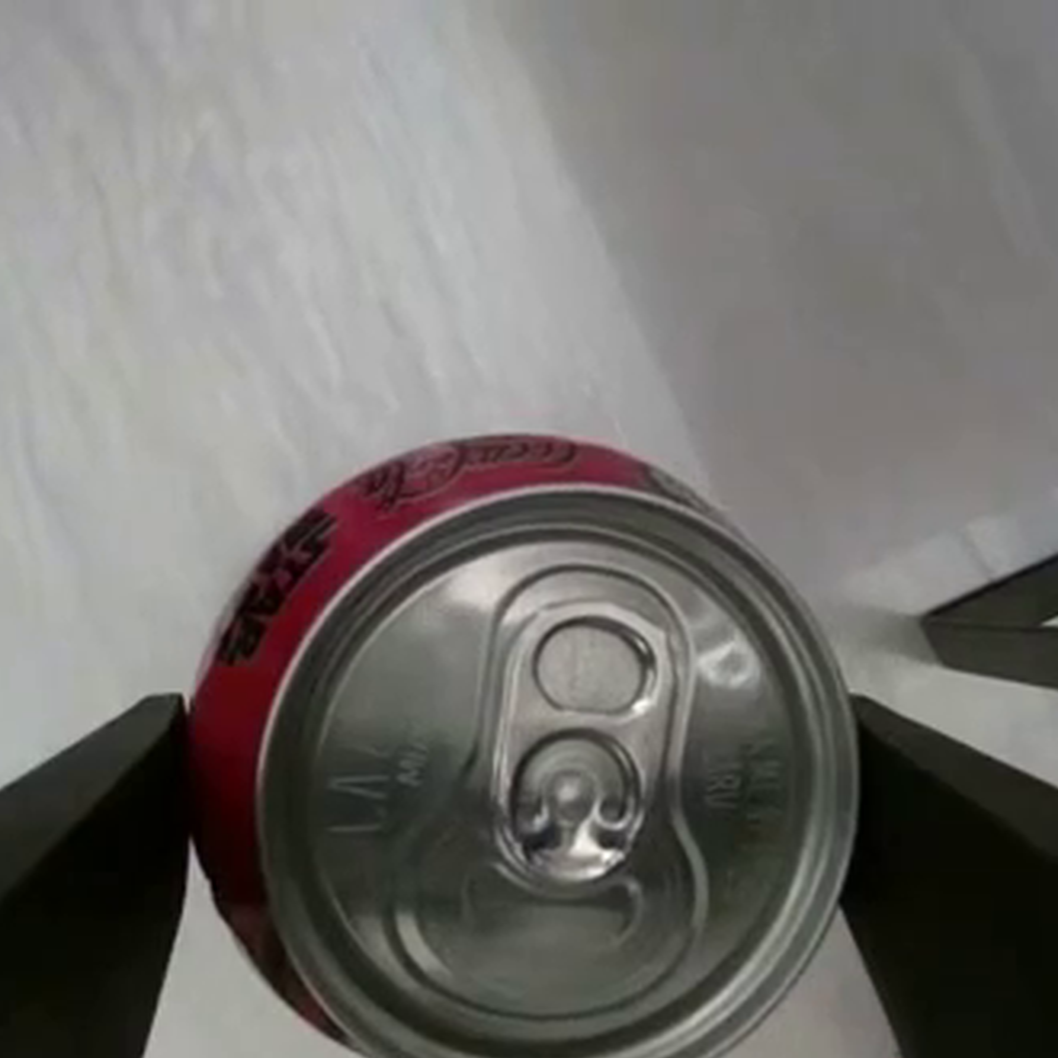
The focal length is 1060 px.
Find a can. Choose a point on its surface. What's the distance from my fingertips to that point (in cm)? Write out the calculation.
Where the fingertips would meet: pixel (531, 760), depth ≈ 10.9 cm
Can: pixel (524, 722), depth ≈ 9.1 cm
Ahead = object depth - fingertip depth = 9.1 - 10.9 = -1.8 cm
Right of the fingertips ≈ -0.2 cm
Down from the fingertips ≈ -0.6 cm
Distance = sqrt(ahead^2 + right^2 + down^2) = sqrt((-1.8)^2 + (-0.2)^2 + (-0.6)^2) = 1.9 cm
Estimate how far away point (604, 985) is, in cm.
9.3
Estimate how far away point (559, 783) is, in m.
0.092
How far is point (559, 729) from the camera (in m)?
0.092
